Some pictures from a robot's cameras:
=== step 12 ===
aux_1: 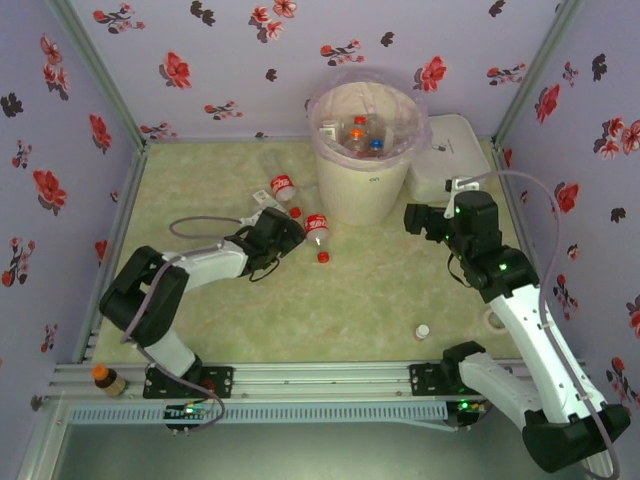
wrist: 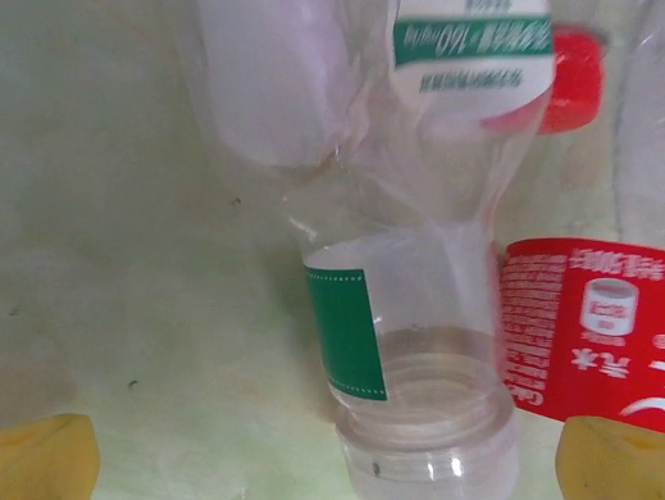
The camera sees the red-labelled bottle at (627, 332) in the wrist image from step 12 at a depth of 4.7 in.
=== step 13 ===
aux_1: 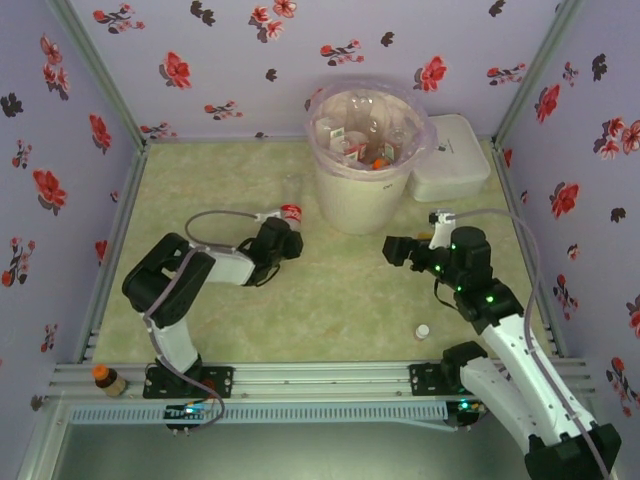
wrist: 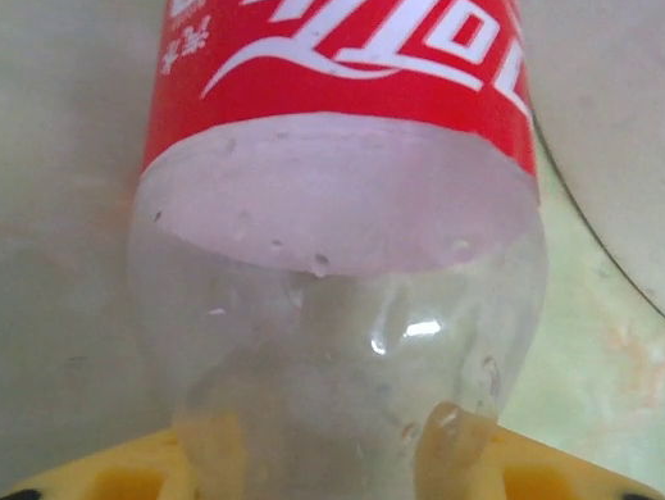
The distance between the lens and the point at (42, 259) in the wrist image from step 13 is 3.6 in.
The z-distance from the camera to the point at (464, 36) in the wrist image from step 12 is 3.2 in.
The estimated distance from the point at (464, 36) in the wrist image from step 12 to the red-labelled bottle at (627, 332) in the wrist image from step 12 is 3.2 in.
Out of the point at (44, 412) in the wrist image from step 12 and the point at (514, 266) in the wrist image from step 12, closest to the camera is the point at (44, 412) in the wrist image from step 12.
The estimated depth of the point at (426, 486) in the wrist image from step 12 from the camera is 4.1 in.
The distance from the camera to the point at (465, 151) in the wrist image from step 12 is 3.7 in.
